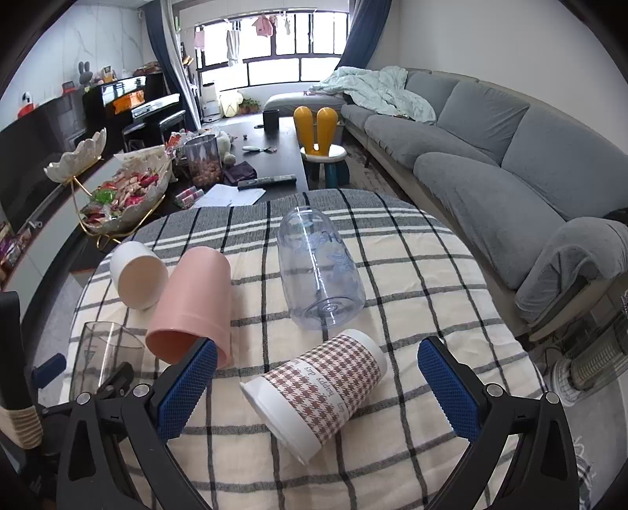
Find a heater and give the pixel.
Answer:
(597, 357)

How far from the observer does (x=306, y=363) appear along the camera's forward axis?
15.2cm

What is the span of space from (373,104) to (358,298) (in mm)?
1909

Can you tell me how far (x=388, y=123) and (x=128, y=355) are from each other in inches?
59.41

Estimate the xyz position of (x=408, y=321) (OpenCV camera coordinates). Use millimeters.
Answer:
(95, 54, 237)

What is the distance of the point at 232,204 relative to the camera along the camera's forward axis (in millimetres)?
547

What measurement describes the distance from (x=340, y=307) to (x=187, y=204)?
1.759 feet

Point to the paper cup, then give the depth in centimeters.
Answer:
(322, 392), 13.4 centimeters

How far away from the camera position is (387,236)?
326 mm

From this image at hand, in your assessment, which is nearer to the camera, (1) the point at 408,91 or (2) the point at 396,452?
(2) the point at 396,452

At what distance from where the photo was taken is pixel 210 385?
0.189m

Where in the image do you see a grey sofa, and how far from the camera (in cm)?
(491,157), 104.1 cm

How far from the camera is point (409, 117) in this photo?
4.766 feet

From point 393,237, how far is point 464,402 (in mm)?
284

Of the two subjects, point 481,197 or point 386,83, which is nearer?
point 481,197

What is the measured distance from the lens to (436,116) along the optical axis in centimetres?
142.8

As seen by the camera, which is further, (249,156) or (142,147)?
(142,147)

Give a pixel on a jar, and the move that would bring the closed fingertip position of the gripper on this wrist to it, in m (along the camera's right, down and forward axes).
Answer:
[202,161], offset (-0.334, -0.352, 0.468)

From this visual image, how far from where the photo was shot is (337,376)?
0.144 metres

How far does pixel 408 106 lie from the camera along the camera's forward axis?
4.806 ft

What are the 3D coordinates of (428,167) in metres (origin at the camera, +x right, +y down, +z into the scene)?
(0.453, -0.417, 0.852)

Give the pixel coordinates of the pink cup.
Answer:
[192,306]
